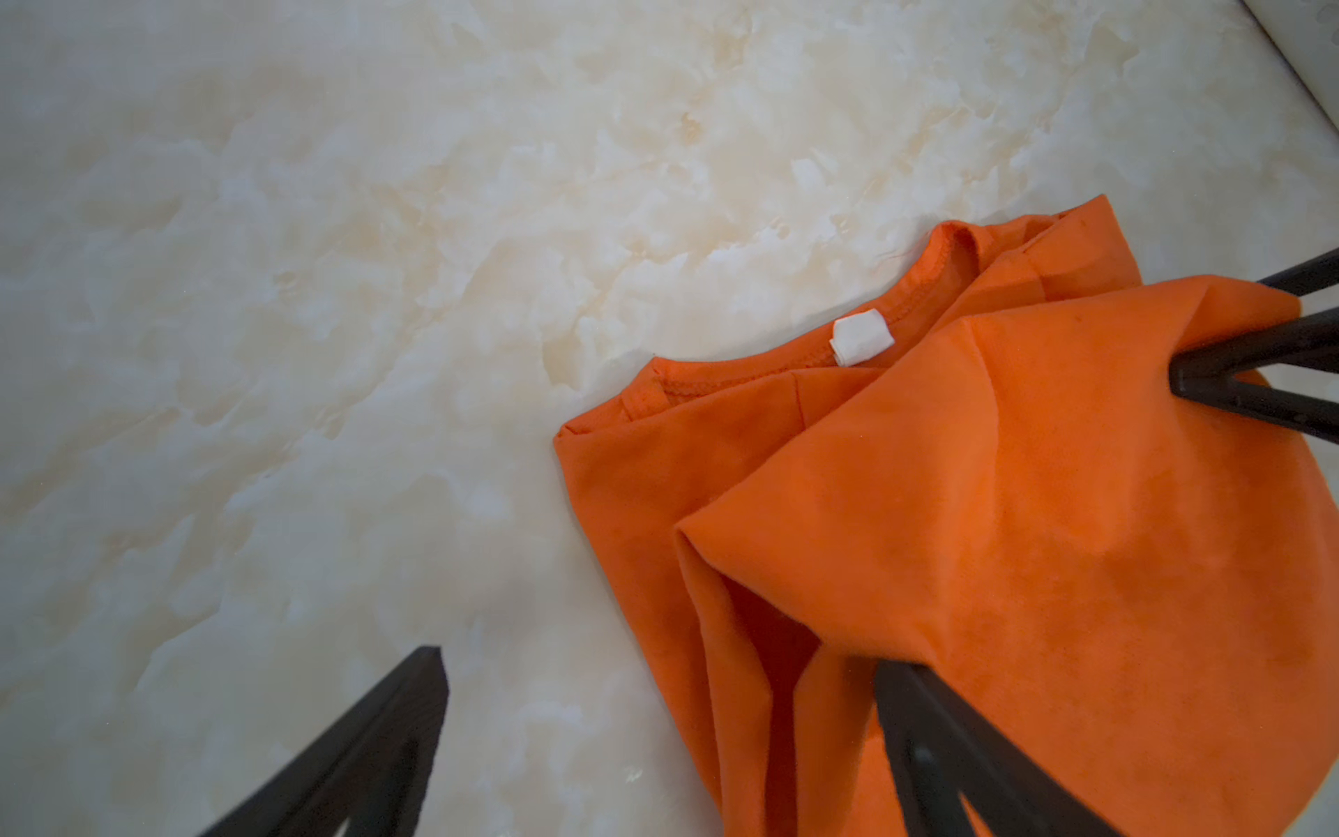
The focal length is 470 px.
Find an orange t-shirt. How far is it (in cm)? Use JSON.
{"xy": [1011, 495], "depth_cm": 16.2}
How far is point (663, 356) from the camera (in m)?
0.18
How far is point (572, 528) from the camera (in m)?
0.16
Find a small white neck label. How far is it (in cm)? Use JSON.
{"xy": [862, 338], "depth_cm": 18.1}
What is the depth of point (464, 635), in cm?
14.7
